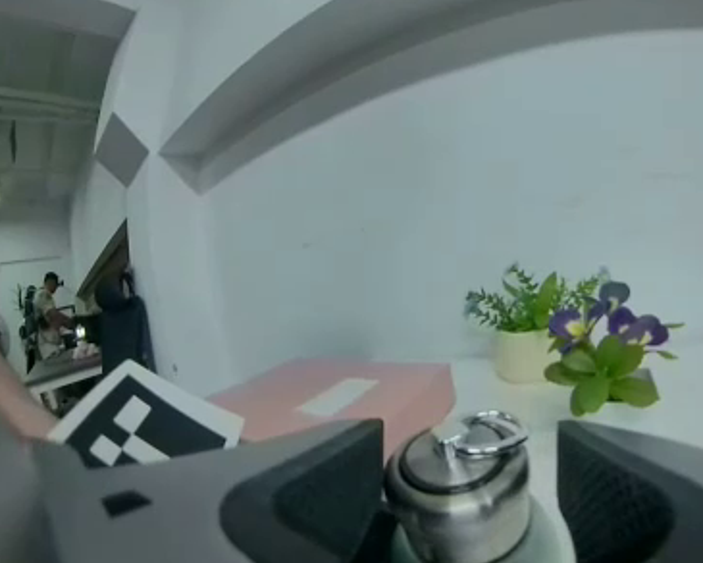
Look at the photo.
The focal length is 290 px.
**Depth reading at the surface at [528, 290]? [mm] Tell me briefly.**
378 millimetres from the camera.

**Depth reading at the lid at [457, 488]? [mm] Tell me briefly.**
74 millimetres from the camera.

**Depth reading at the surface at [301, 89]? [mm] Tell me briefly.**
732 millimetres from the camera.

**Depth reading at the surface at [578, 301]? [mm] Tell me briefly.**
335 millimetres from the camera.

